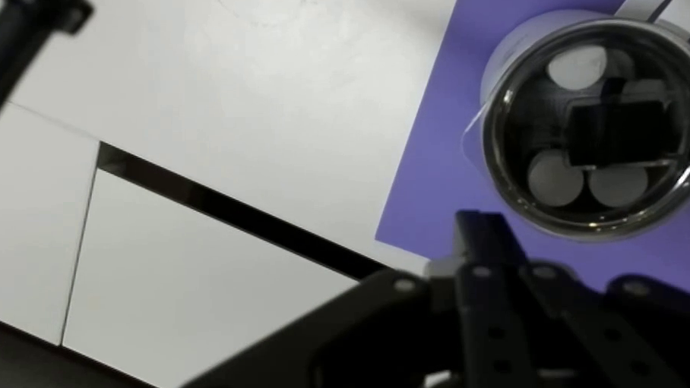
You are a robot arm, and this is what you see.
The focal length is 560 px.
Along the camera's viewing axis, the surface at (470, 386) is 84 millimeters out.
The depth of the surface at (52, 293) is 421 millimeters.
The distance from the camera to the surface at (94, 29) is 340 millimeters.
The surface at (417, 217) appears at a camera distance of 334 millimeters.
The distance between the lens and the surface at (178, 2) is 322 millimeters.
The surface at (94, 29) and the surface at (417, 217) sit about 222 millimeters from each other.
